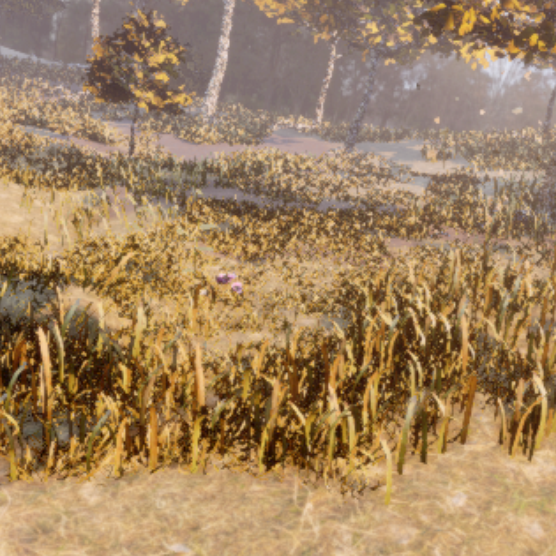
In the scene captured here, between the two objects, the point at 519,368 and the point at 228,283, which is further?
the point at 228,283

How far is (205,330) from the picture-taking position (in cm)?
1143

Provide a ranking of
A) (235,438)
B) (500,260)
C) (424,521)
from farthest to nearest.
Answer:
(500,260), (235,438), (424,521)

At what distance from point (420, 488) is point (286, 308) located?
7.32 meters

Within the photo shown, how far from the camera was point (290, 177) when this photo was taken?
103 ft

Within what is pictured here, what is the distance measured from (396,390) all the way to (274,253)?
9.30m

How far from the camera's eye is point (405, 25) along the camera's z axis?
39.6 m

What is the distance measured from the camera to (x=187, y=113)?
61453 mm

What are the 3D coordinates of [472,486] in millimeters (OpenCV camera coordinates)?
(2453, 2637, 6705)

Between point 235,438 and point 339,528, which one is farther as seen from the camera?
point 235,438

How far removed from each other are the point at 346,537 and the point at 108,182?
2165 cm

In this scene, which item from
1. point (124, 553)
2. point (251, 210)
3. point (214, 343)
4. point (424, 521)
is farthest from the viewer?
point (251, 210)

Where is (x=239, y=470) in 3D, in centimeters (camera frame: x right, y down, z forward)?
(-48, 248, 705)

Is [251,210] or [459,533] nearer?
[459,533]

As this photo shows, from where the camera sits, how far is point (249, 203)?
23.7 m

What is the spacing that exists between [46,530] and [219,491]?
189 cm

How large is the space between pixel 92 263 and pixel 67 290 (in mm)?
1995

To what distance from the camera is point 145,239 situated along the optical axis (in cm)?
1643

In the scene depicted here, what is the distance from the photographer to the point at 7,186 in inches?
913

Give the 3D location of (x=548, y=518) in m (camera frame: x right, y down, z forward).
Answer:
(3.17, 2.82, 6.13)

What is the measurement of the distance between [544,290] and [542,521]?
29.0 ft

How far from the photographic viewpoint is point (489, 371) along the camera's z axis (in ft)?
32.3

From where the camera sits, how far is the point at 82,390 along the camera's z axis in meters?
8.85
